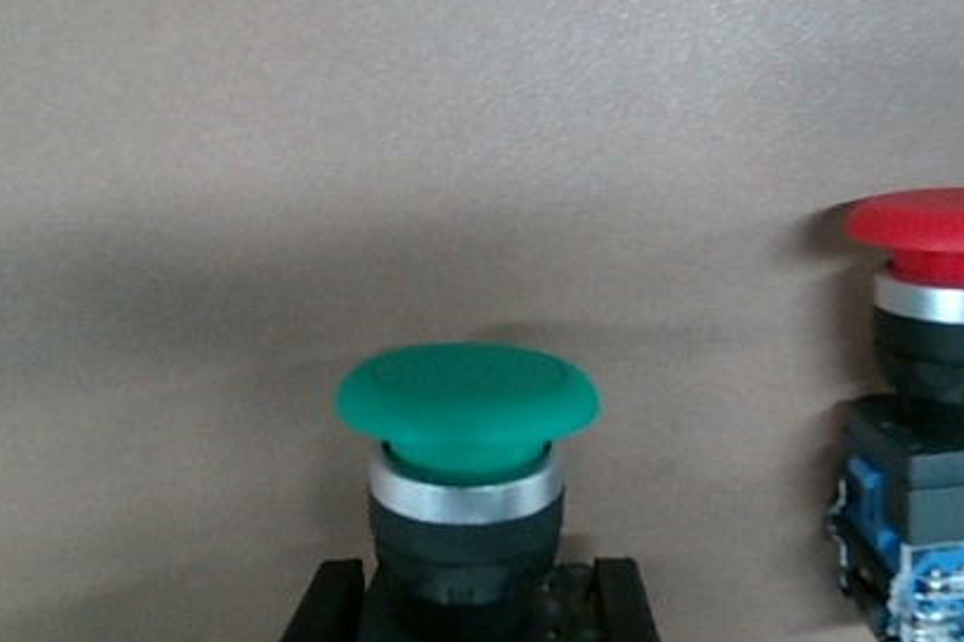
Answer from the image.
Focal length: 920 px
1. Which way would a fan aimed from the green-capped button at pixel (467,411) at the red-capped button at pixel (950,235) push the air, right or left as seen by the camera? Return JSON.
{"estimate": "right"}
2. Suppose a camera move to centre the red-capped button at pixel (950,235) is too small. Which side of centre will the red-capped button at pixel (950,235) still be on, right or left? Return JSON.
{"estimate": "right"}
